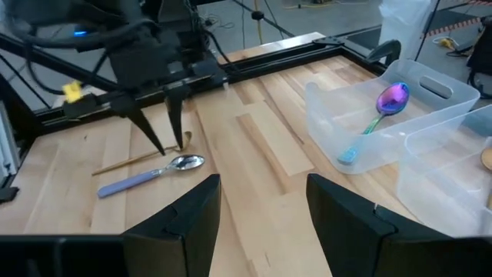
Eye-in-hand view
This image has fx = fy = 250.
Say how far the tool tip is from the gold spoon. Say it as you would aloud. three hundred sixty-seven millimetres
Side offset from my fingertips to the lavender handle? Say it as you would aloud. one hundred sixty millimetres to the left
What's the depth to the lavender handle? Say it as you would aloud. three hundred eighty-two millimetres
